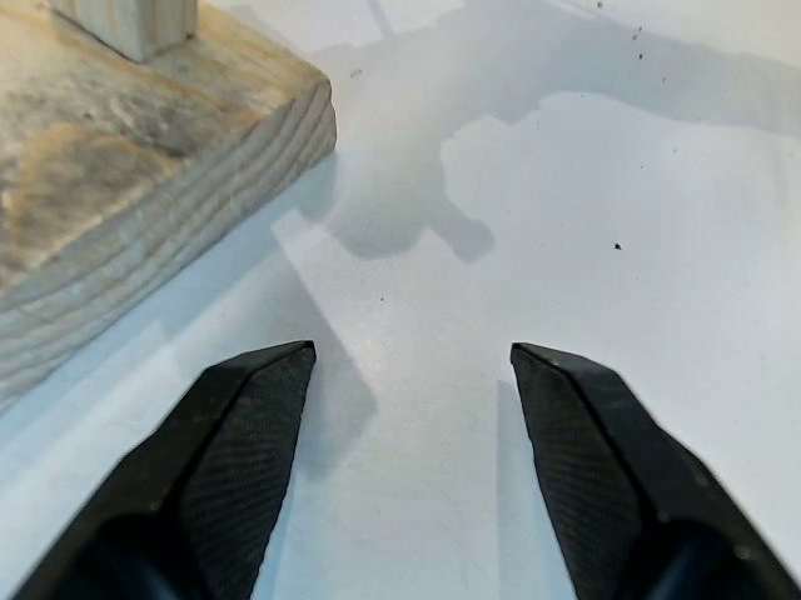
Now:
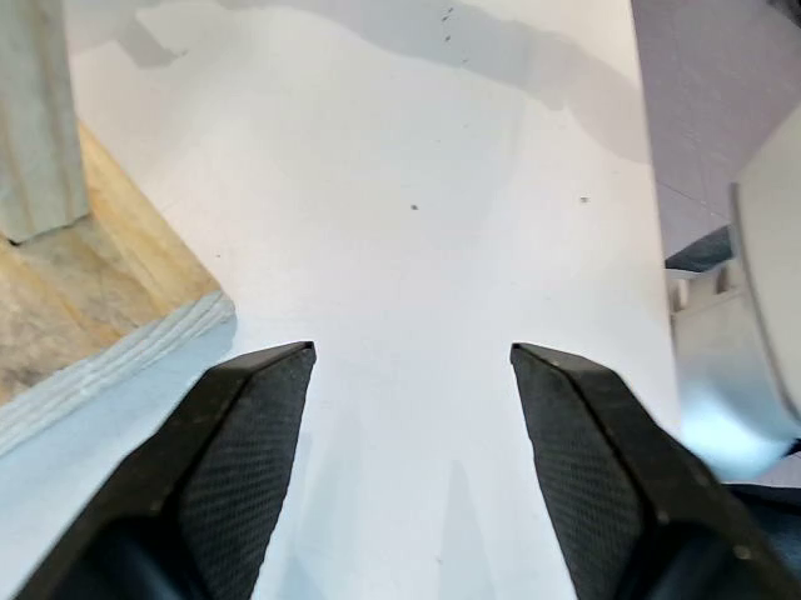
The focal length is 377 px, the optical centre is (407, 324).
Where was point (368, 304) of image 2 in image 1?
hidden
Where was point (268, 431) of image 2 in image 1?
on the gripper
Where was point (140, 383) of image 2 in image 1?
hidden
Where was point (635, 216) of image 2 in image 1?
out of view
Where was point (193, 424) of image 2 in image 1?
on the gripper
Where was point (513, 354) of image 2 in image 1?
on the gripper
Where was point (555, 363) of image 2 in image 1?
on the gripper
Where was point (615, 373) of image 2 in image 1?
on the gripper
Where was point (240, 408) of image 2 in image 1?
on the gripper
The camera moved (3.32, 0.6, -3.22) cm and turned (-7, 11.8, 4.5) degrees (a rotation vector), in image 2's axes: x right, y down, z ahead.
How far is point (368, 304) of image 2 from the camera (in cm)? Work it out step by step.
Same point in image 1: hidden, so can't triangulate
Depth by eye ≈ 15.7 cm
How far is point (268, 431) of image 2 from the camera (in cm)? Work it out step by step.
Same point in image 1: it moves with the camera, so can't triangulate
Depth by eye ≈ 7.5 cm
